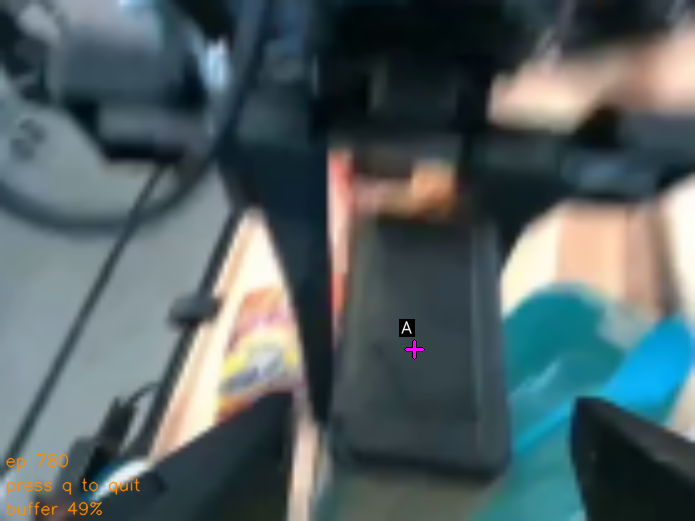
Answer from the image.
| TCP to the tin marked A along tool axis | 0.007 meters |
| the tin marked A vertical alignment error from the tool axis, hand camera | 0.010 meters up |
